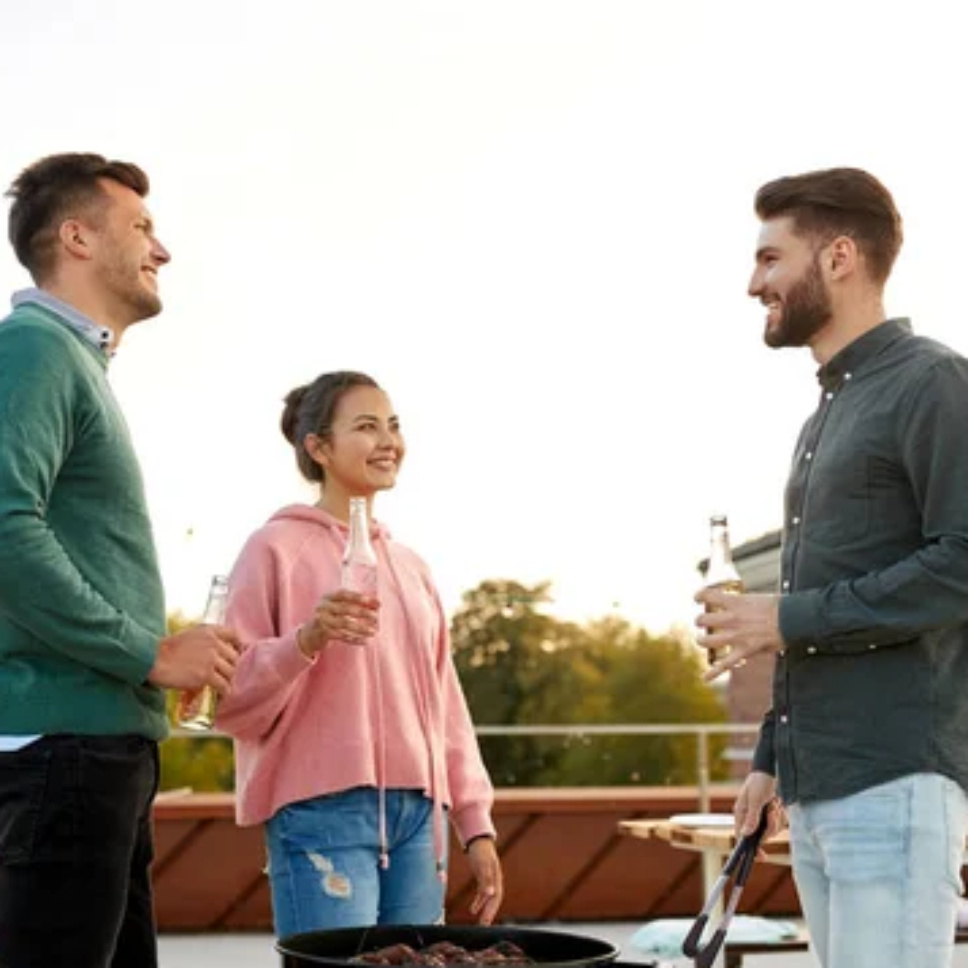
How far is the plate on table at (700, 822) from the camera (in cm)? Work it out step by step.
Edge pixels: (672, 816), (733, 825)
True span ≈ 16.3 cm
Apparent span = √((733 - 672)² + (825 - 816)²) = 62 px
Focal length ≈ 1470 px
Depth = focal length · true span / apparent span = 1470 · 16.3 / 62 = 386.5 cm
